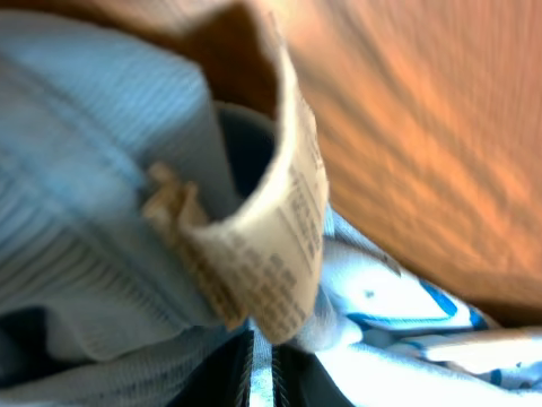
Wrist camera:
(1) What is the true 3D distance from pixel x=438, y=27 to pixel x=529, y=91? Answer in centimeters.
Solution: I get 3.5cm.
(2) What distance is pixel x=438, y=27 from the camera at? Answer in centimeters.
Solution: The camera is 6.8cm from pixel x=438, y=27.
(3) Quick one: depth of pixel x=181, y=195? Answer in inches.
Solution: It's about 2.6in away.
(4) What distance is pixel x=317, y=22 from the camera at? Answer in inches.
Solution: Close to 2.4in.
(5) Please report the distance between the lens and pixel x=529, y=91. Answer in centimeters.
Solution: I'd say 8.7cm.
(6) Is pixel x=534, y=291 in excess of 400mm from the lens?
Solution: no
